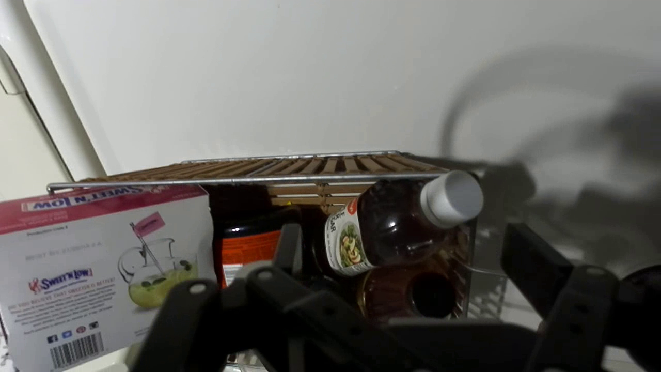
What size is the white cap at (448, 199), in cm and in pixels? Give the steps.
Real size ≈ 3.5 cm
Opposite edges: (423, 211), (479, 187)
Size in pixels = √((479 − 423)² + (211 − 187)²) = 61 px
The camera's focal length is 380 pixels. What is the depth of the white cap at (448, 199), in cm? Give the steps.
Depth = focal length × real size ÷ size in pixels = 380 × 3.5 ÷ 61 = 21.8 cm
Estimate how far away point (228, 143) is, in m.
0.393
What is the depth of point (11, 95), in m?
0.414
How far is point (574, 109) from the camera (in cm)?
30.0
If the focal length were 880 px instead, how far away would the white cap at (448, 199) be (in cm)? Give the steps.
Depth = focal length × real size ÷ size in pixels = 880 × 3.5 ÷ 61 = 50.5 cm
